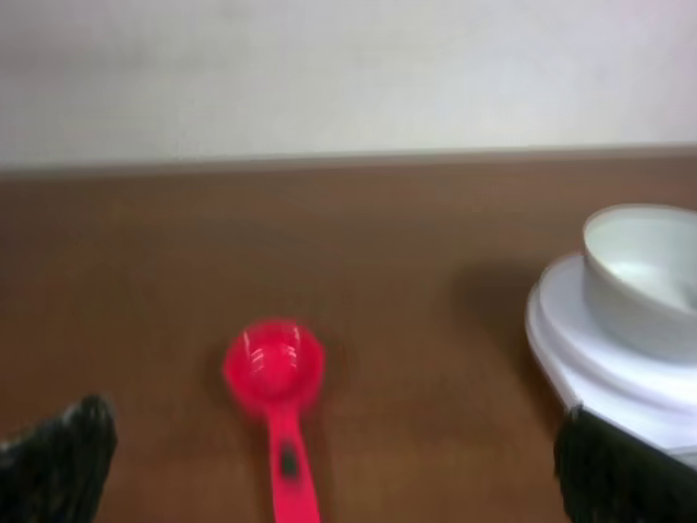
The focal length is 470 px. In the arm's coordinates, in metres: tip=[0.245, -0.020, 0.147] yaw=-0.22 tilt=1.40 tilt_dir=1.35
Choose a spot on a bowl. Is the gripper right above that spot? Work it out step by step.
Bowl: at (696, 288)
Going straight down, the gripper lands: below the picture
Offset right in the picture ≈ 0.243 m
Offset up in the picture ≈ 0.196 m
Picture right, in the arm's axes = (cos(yaw), sin(yaw)) = (cos(-0.22), sin(-0.22)) = (0.976, -0.218)
Picture up, in the arm's axes = (-sin(yaw), cos(yaw)) = (0.218, 0.976)
Move = offset right · picture right + offset up · picture up = 0.243 · (0.976, -0.218) + 0.196 · (0.218, 0.976) = (0.280, 0.138) m
Goal = tip + move = (0.245, -0.020) + (0.280, 0.138) = (0.525, 0.118) m
Length of the move = √(0.280² + 0.138²) = 0.312 m
Lined up (within 0.02 m)? 0.312 ≥ 0.02, so no
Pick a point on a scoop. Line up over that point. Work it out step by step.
Scoop: at (273, 365)
Going straight down, the gripper lands: below the picture
Offset right in the picture ≈ -0.048 m
Offset up in the picture ≈ 0.161 m
Picture right, in the arm's axes = (cos(yaw), sin(yaw)) = (cos(-0.22), sin(-0.22)) = (0.976, -0.218)
Picture up, in the arm's axes = (-sin(yaw), cos(yaw)) = (0.218, 0.976)
Move = offset right · picture right + offset up · picture up = -0.048 · (0.976, -0.218) + 0.161 · (0.218, 0.976) = (-0.012, 0.168) m
Goal = tip + move = (0.245, -0.020) + (-0.012, 0.168) = (0.233, 0.148) m
Length of the move = √((-0.012)² + 0.168²) = 0.168 m
Lined up to begin with (within 0.02 m)? 0.168 ≥ 0.02, so no
